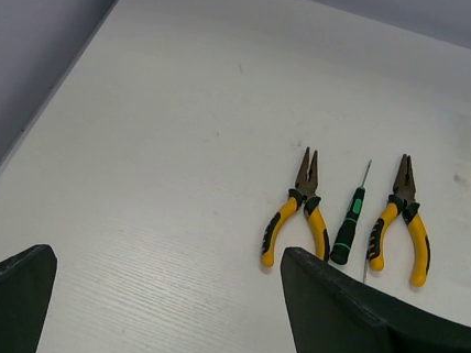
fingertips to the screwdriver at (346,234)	12.9 in.
